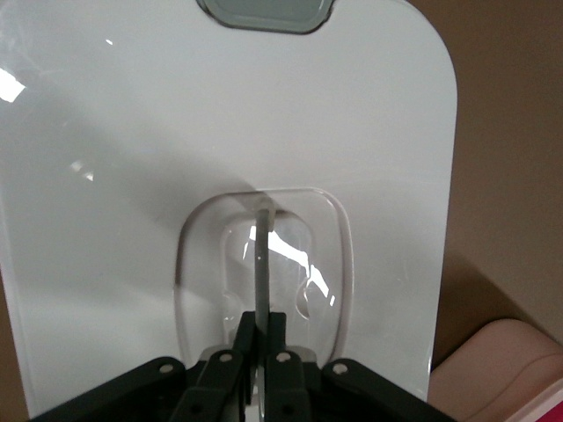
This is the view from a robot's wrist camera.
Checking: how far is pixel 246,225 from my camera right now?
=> 16.8 cm
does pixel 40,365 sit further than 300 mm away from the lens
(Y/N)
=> N
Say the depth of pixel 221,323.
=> 17.4 cm
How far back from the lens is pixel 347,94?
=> 16.9 cm
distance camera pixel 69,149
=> 13.6 cm
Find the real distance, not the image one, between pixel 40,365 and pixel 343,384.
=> 13.8 cm
